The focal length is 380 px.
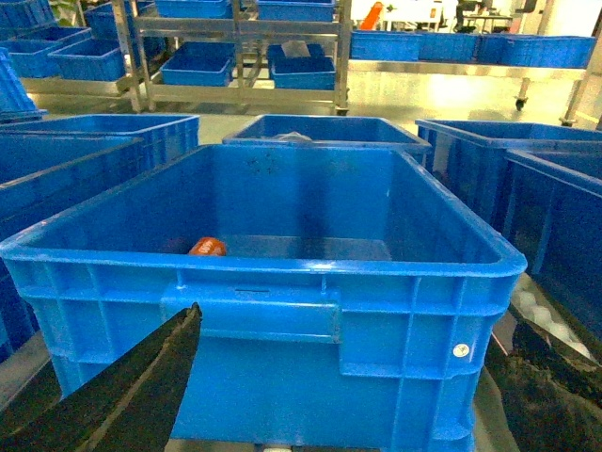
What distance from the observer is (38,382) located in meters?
0.32

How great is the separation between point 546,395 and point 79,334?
0.26 meters

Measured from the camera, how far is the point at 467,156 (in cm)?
72.4

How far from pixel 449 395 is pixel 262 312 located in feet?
0.46

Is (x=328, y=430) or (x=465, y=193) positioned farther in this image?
(x=465, y=193)

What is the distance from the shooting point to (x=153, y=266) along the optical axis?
21.8cm

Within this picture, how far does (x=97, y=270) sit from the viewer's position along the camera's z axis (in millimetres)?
221

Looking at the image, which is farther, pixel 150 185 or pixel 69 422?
pixel 150 185

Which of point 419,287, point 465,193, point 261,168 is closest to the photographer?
point 419,287

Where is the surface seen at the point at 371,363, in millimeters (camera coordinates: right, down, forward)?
(40, 82, 240)

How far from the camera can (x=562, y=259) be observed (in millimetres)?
495

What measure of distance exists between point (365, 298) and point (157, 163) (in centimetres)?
68.5

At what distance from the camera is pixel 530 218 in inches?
22.14

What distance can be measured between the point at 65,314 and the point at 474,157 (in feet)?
2.22

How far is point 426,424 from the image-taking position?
0.26 meters

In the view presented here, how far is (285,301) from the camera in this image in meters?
0.21

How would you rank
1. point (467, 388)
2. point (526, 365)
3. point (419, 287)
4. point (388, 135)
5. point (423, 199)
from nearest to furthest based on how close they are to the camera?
point (526, 365)
point (419, 287)
point (467, 388)
point (423, 199)
point (388, 135)

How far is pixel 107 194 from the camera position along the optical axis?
338 mm

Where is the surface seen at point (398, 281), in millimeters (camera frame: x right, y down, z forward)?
(51, 26, 213)

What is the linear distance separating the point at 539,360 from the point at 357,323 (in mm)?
143

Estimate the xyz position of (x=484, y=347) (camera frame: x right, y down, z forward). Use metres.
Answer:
(0.110, 0.070, 0.234)

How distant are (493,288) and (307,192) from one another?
1.432 feet
